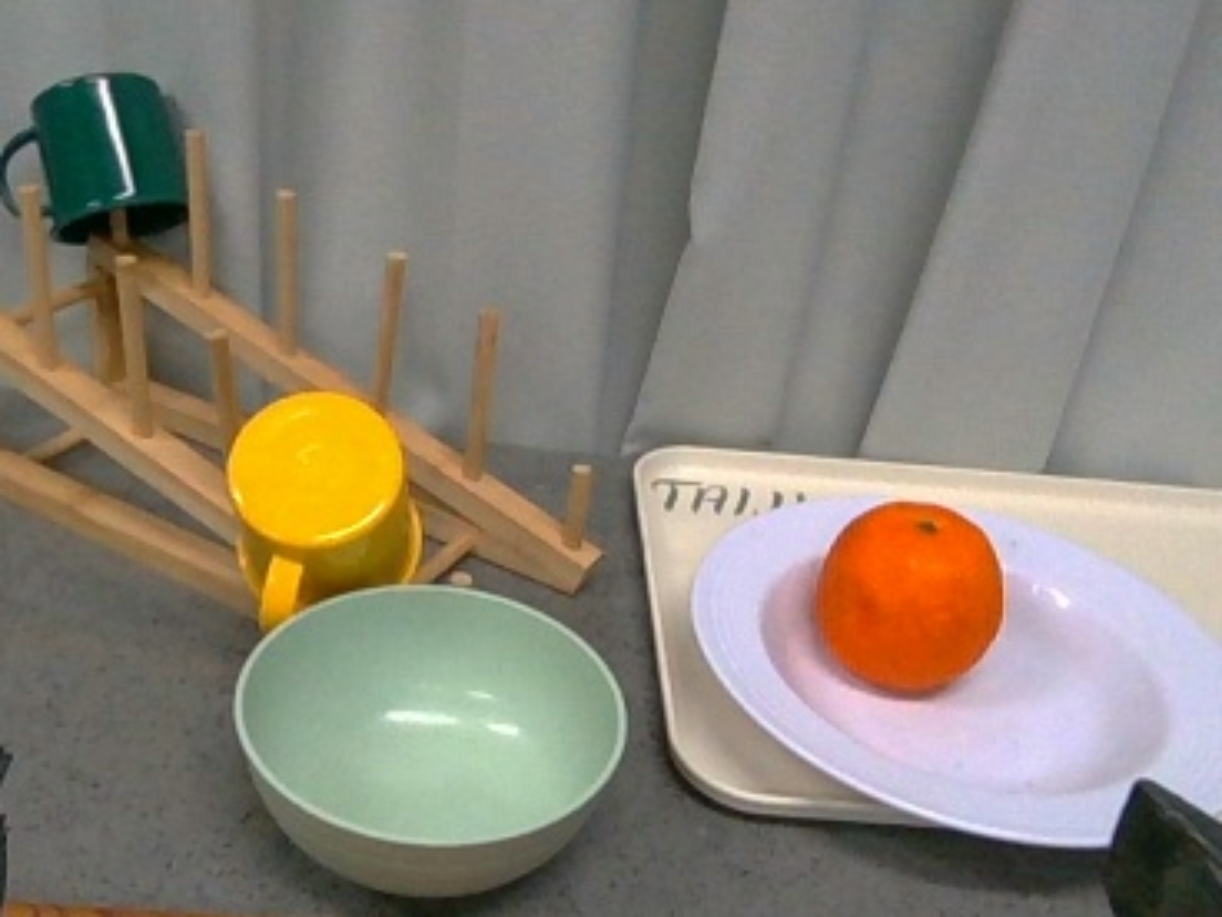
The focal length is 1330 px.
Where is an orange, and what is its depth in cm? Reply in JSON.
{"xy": [908, 583], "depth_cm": 53.0}
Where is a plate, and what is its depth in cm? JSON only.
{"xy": [1100, 692], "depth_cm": 58.1}
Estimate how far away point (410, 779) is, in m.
0.504
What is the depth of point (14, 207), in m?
0.718
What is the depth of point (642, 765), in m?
0.534
